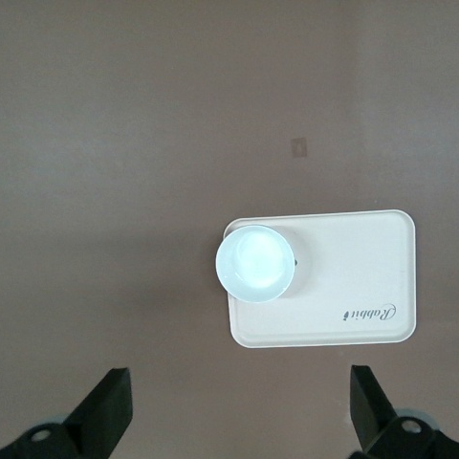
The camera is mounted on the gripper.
Prompt: How much jaw opening does the white bowl require?
A: 19 mm B: 35 mm C: 65 mm D: 119 mm
Response: D

